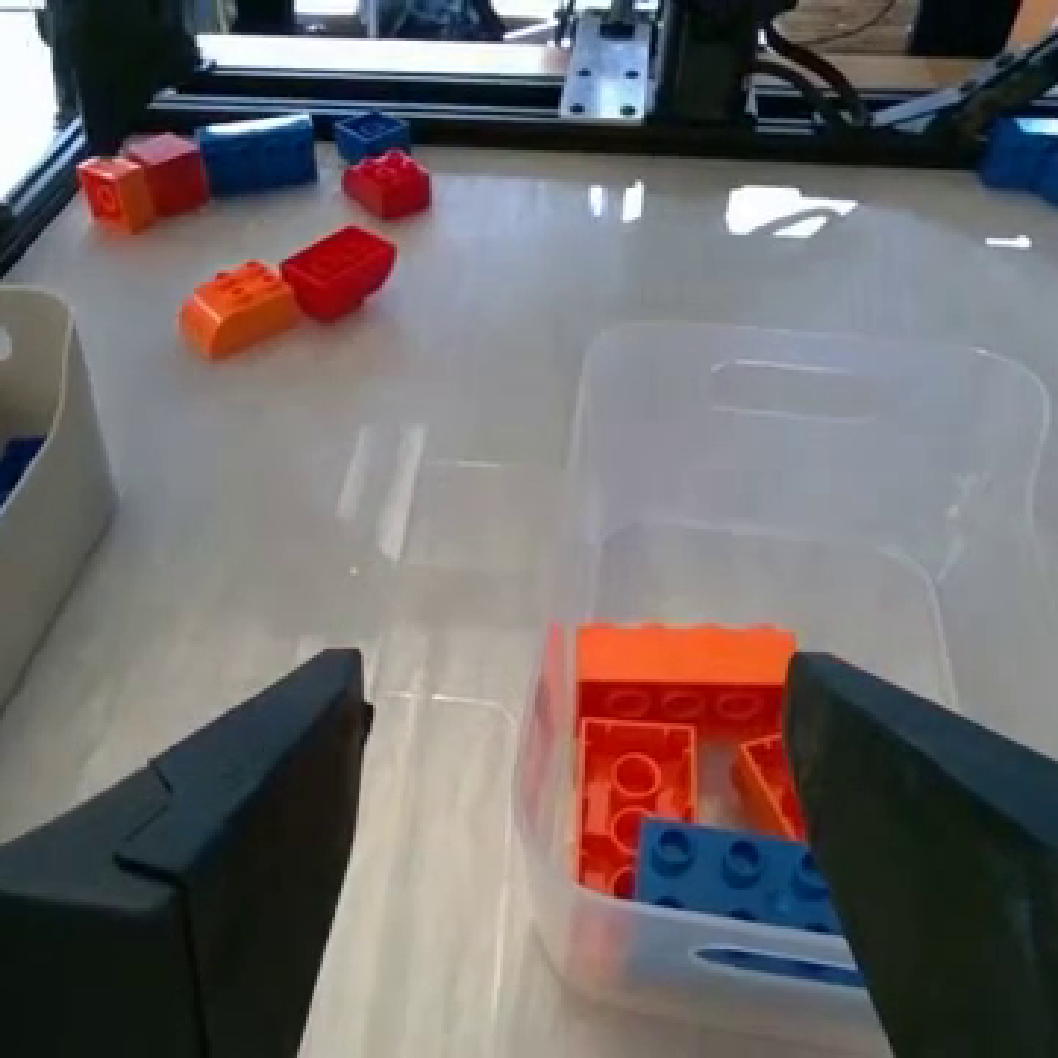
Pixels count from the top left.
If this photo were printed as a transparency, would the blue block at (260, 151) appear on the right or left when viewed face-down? right
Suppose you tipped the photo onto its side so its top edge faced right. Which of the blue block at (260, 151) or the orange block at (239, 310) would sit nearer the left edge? the orange block
